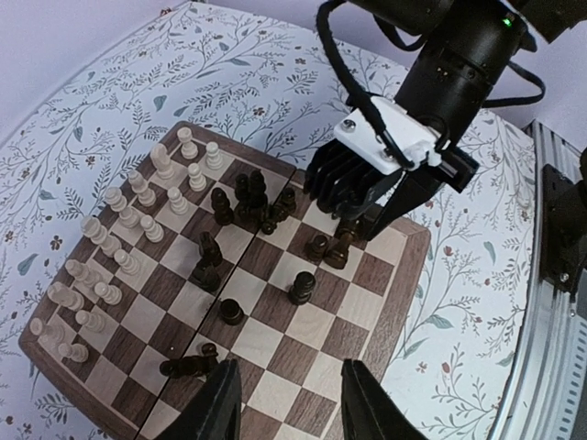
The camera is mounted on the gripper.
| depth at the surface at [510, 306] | 267 mm |
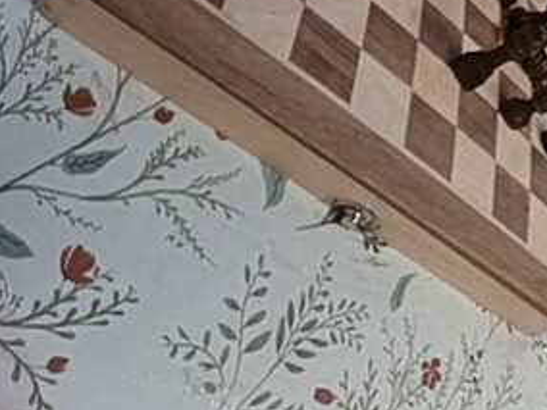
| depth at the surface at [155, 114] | 218 mm |
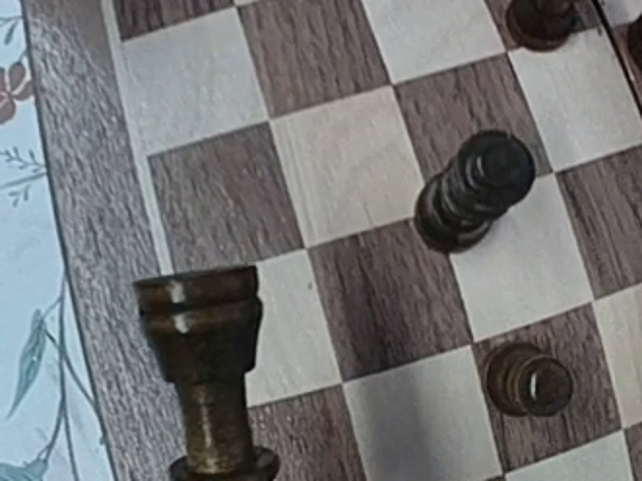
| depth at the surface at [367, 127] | 148 mm |
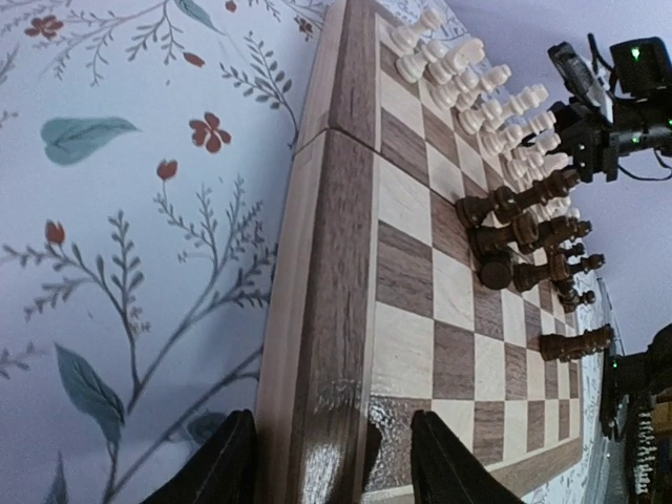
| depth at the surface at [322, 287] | 101 mm |
